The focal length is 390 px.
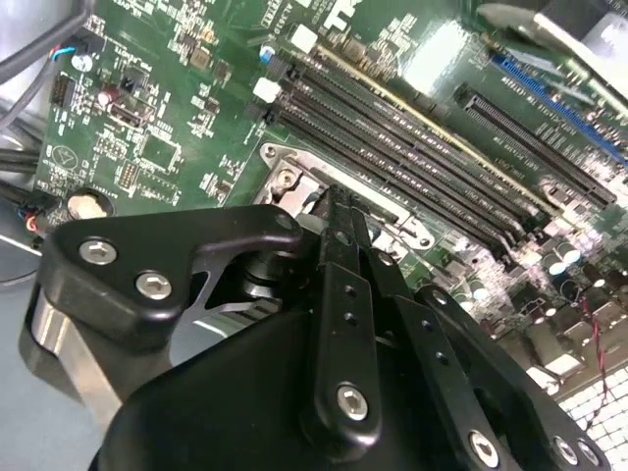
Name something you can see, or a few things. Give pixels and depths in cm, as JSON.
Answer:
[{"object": "cpu cover", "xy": [286, 177], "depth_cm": 18.4}]

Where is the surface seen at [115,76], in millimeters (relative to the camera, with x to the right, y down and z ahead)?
(-85, -68, 167)

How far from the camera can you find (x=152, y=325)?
0.066m

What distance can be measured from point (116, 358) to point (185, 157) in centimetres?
13.7

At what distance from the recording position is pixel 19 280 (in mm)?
194

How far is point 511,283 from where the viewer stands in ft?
0.724

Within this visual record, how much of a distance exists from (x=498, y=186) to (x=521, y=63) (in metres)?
0.064

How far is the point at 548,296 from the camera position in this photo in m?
0.224

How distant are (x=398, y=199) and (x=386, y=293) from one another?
98 millimetres

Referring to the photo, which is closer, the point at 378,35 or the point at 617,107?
the point at 617,107

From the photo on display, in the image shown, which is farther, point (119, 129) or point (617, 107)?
point (119, 129)

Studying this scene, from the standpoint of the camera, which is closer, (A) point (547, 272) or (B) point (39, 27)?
(B) point (39, 27)

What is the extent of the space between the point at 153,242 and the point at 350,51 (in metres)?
0.119

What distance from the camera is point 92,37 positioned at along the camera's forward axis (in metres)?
0.158

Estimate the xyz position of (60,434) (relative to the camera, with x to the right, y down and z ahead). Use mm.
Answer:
(-200, 160, 306)

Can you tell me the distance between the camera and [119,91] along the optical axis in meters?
0.165

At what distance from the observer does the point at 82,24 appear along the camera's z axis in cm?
14.2

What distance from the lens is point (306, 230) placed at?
0.122 m
